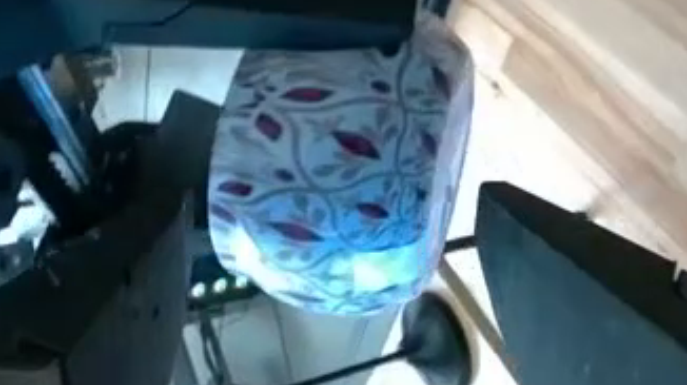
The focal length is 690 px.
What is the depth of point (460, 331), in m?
0.44
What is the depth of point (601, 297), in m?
0.07
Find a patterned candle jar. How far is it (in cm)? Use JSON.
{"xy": [344, 120], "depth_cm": 11.2}
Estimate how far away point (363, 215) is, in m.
0.11
